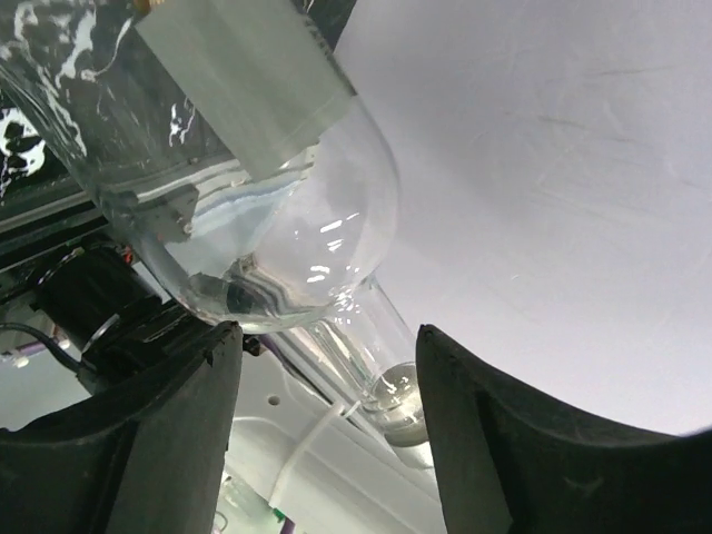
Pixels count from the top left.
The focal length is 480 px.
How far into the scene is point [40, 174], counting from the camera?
That's 25.3cm.
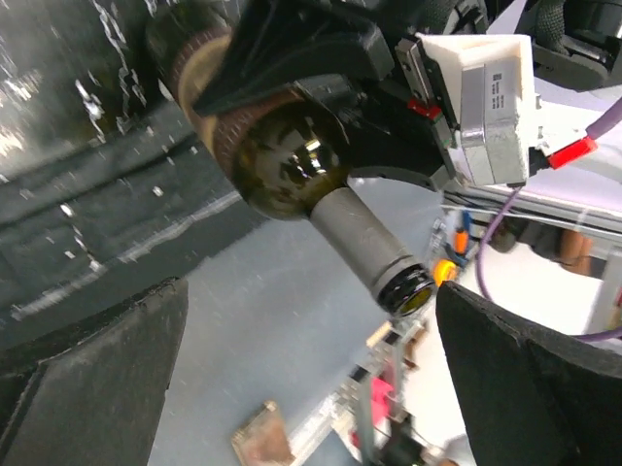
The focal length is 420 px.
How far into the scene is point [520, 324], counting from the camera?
That's 9.8cm.
